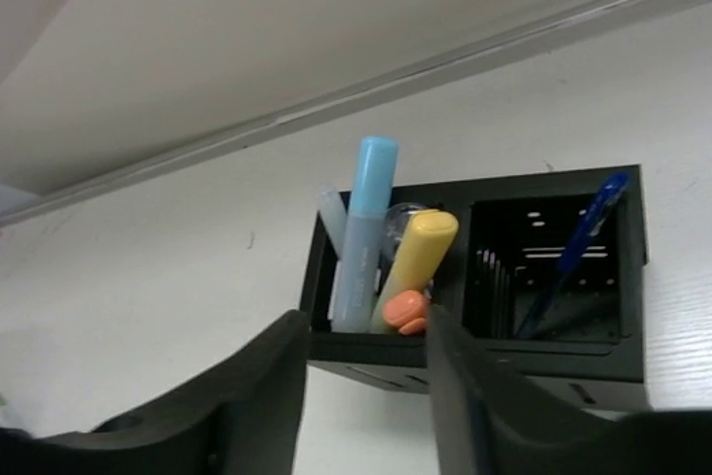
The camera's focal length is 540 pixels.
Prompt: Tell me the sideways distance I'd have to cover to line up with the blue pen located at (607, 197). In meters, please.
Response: right 0.111 m

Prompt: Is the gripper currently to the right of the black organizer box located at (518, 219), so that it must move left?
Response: no

